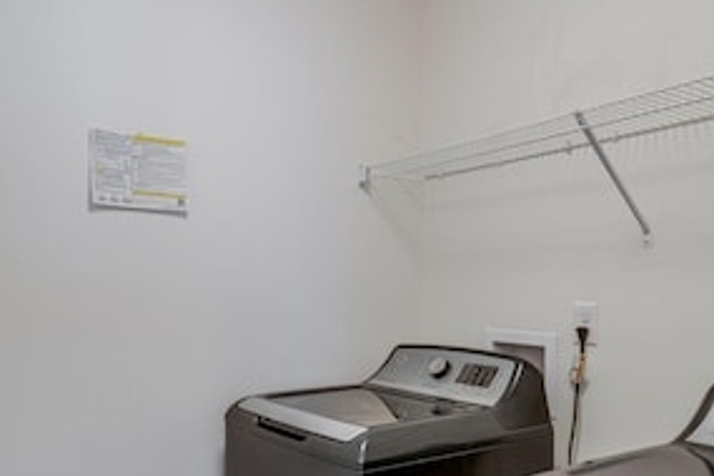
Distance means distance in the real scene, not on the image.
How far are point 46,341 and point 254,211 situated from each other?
0.71m

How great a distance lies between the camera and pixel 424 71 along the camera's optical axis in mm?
2424

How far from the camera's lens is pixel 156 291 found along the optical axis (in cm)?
180

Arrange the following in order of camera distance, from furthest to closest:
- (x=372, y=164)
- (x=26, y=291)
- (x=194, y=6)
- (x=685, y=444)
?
(x=372, y=164)
(x=194, y=6)
(x=26, y=291)
(x=685, y=444)

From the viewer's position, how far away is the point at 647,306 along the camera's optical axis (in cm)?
163

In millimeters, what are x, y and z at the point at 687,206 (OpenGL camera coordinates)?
(801, 67, -1580)

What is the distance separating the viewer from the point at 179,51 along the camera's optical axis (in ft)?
6.20

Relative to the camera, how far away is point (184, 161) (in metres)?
1.87

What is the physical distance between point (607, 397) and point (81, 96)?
1.63 metres

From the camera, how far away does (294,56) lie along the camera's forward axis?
2.12 metres

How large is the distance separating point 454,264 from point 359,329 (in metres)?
0.41

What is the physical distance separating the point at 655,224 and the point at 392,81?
1095mm

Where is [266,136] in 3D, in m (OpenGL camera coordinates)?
(-0.29, 0.31, -2.04)

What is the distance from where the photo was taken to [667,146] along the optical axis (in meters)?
1.64

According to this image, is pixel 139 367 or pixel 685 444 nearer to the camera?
pixel 685 444

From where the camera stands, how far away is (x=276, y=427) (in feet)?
5.19

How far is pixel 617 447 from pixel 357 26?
1.59 m

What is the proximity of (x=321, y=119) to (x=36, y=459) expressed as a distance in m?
1.34

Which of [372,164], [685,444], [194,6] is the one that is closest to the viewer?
[685,444]

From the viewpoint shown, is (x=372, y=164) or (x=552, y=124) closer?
(x=552, y=124)

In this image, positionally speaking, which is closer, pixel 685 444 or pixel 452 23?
pixel 685 444

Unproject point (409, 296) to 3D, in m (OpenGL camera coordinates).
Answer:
(0.19, -0.23, -2.34)

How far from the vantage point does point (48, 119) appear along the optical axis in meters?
1.67
